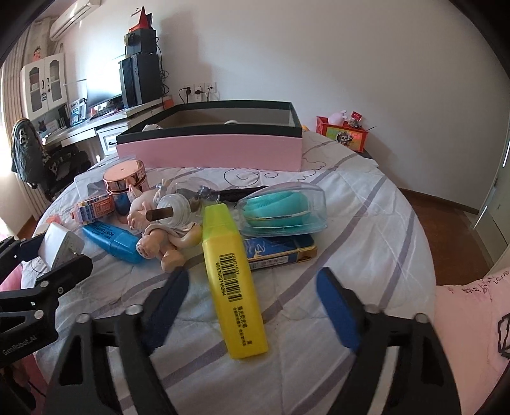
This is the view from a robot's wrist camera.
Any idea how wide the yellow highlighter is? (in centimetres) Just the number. 2.4
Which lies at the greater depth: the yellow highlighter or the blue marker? blue marker
